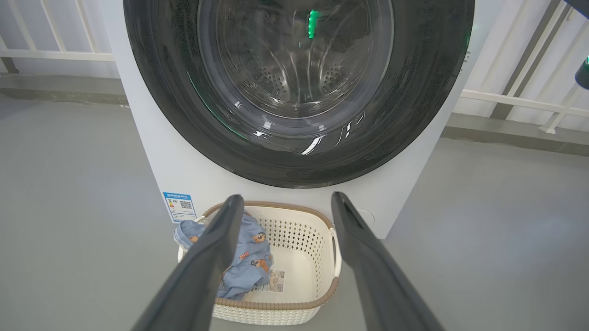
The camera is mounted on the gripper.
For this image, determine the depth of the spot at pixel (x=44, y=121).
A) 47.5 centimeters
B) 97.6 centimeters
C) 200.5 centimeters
B)
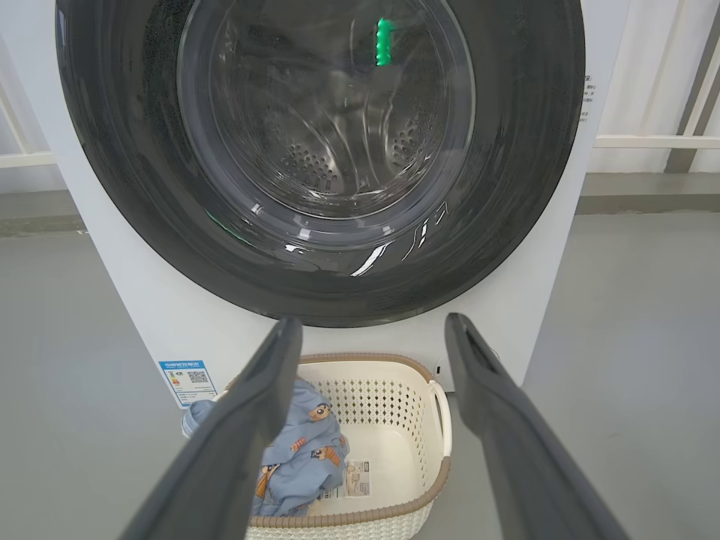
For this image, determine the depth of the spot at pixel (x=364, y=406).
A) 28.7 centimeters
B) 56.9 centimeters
B)
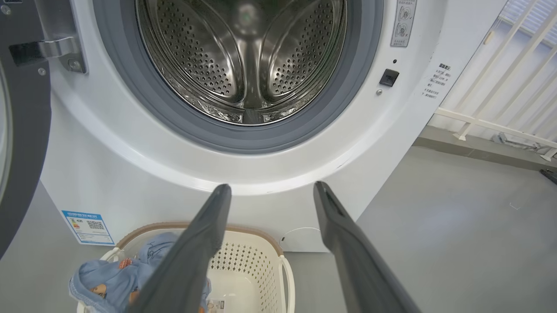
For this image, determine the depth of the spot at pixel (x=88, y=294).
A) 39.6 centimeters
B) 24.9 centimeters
B)
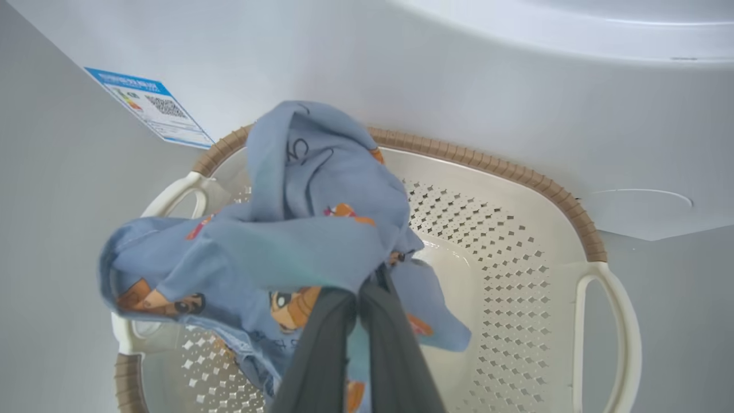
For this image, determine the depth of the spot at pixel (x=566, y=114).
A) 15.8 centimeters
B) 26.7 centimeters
A)
